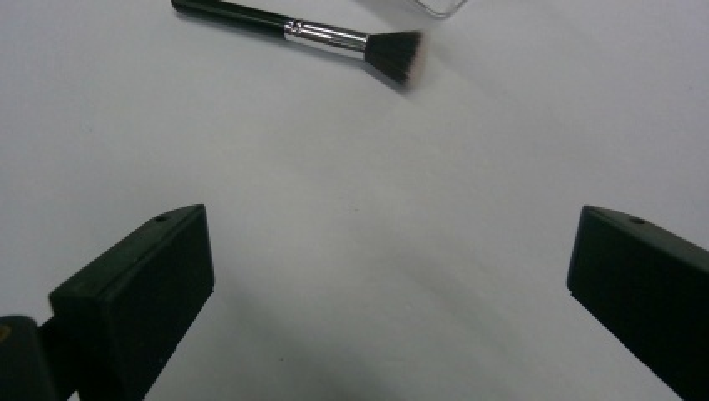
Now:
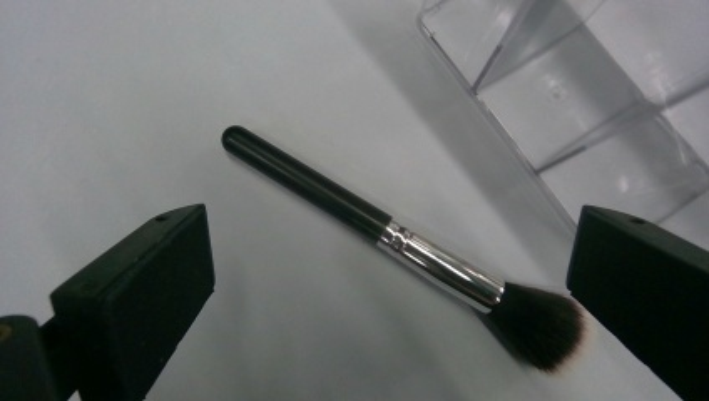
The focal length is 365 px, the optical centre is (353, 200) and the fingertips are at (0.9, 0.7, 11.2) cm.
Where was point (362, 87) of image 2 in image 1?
out of view
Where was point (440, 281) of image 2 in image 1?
[328, 45]
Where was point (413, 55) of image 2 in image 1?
out of view
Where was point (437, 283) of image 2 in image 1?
[327, 49]
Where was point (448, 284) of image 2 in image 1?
[333, 45]
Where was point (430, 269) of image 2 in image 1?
[320, 40]
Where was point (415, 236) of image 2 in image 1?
[305, 24]
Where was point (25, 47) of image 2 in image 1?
out of view
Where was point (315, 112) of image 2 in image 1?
out of view
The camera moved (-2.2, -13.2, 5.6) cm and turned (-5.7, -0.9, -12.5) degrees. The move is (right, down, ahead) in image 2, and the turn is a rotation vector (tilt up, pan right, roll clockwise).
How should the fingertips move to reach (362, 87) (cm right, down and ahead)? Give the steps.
Same point in image 1: out of view, so can't triangulate
Depth ≈ 15.3 cm
Right of the camera = (x − centre x) × depth ÷ focal length = (362 − 353) × 15.3 ÷ 365 = 0.4 cm
Down from the camera = (y − centre y) × depth ÷ focal length = (87 − 200) × 15.3 ÷ 365 = -4.7 cm
Offset = (right, down, depth) − fingertips = (0.4, -4.7, 15.3) − (0.9, 0.7, 11.2) = (-0.5, -5.4, 4.1) cm
Between the fingers? no
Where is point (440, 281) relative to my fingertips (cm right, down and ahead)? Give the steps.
Same point in image 1: (328, 45)
Lens distortion: small
Without the rotation = (328, 45) rotated by (5.7, 0.9, 12.5) degrees = (373, -1)
Parallax in y = -1 − 281 = -282 px
Pixels from centre = -1 − 200 = -201 px
Depth = (focal length × move down − pixels from centre × move ahead) ÷ parallax = (365 × (-13.2) − (-201) × 5.6) ÷ (-282) = (-4818 − (-1125.6)) ÷ (-282) = -3692.4 ÷ (-282) = 13.1 cm
Right of the camera = (x − centre x) × depth ÷ focal length = (440 − 353) × 13.1 ÷ 365 = 3.1 cm
Down from the camera = (y − centre y) × depth ÷ focal length = (281 − 200) × 13.1 ÷ 365 = 2.9 cm
Offset = (right, down, depth) − fingertips = (3.1, 2.9, 13.1) − (0.9, 0.7, 11.2) = (2.2, 2.2, 1.9) cm
Between the fingers? no
